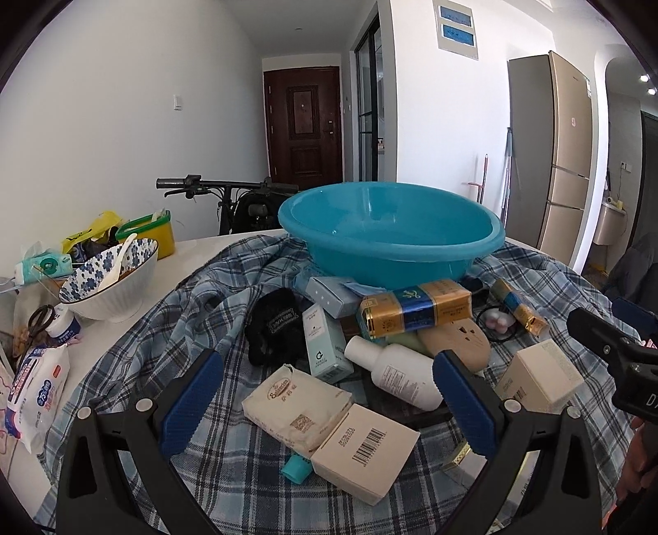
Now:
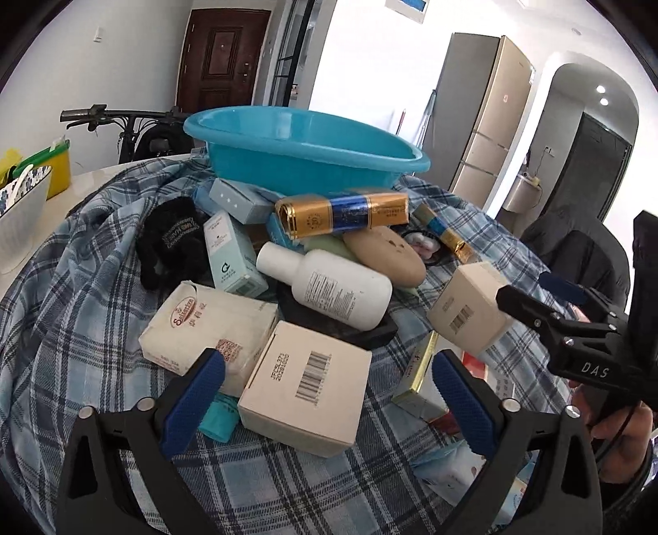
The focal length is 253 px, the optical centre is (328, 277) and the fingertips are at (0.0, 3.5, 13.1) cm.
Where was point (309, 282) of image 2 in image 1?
[383, 373]
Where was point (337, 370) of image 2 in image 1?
[387, 444]
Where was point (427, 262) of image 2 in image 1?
[502, 338]
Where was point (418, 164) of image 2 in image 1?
[492, 244]
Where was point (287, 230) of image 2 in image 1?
[368, 329]
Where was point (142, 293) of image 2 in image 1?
[249, 367]
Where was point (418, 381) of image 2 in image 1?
[461, 456]
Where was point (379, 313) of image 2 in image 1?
[437, 400]
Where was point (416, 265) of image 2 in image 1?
[480, 353]
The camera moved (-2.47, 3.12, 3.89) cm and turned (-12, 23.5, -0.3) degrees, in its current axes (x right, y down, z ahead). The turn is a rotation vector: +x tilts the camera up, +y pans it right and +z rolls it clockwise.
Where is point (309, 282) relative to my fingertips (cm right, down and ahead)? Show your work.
In image 1: (383, 373)
Lens distortion: too large to triangulate
Depth by eye ≈ 16.1 cm
Right of the camera = (x - centre x) × depth / focal length = (309 - 328) × 16.1 / 253 = -1.2 cm
Down from the camera = (y - centre y) × depth / focal length = (282 - 277) × 16.1 / 253 = 0.3 cm
Offset = (right, down, depth) - fingertips = (-1.2, 0.3, 16.1) - (0.0, 3.5, 13.1) = (-1.2, -3.2, 3.0) cm
Would closing now pinch that exact spot? no
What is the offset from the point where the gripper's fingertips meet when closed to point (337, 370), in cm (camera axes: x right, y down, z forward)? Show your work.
In image 1: (387, 444)
Lens distortion: too large to triangulate
Depth by eye ≈ 11.4 cm
Right of the camera ≈ 0.4 cm
Down from the camera ≈ 4.4 cm
Offset = (right, down, depth) - fingertips = (0.4, 4.4, 11.4) - (0.0, 3.5, 13.1) = (0.4, 0.9, -1.7) cm
Would closing now pinch that exact spot? yes
